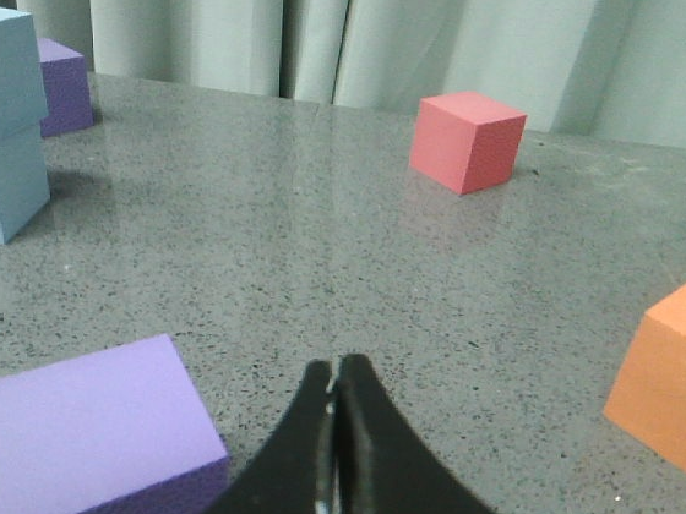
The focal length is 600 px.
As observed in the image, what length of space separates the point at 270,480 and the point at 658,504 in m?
0.239

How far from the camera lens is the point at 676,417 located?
266mm

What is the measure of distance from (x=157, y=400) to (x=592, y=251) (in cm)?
33.7

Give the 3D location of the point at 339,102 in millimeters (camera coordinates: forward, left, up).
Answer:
(636, 3, 164)

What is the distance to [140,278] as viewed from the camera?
0.344 meters

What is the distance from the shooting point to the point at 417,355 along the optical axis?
315 mm

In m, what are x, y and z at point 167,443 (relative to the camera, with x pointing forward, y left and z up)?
(0.180, 0.052, -0.055)

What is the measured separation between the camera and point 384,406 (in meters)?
0.094

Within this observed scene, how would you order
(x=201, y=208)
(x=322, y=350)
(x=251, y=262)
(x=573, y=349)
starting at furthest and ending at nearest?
(x=201, y=208) → (x=251, y=262) → (x=573, y=349) → (x=322, y=350)

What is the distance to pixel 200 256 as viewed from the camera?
0.368 meters

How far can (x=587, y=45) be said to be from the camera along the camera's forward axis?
0.587m

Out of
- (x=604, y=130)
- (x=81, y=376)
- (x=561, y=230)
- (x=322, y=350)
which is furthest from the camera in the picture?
(x=604, y=130)

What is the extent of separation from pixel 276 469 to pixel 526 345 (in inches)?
10.93

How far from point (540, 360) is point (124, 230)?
0.261 m

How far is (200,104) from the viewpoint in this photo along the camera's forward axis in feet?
1.930

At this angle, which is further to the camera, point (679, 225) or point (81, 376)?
point (679, 225)

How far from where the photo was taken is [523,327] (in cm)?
34.6

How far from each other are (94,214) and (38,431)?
243 mm

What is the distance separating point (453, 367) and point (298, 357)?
8.0 centimetres

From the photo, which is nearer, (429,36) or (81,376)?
(81,376)

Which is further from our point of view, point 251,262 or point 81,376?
point 251,262

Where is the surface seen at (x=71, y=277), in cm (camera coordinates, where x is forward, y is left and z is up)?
(33.8, 15.2, -1.1)

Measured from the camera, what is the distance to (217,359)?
297 mm
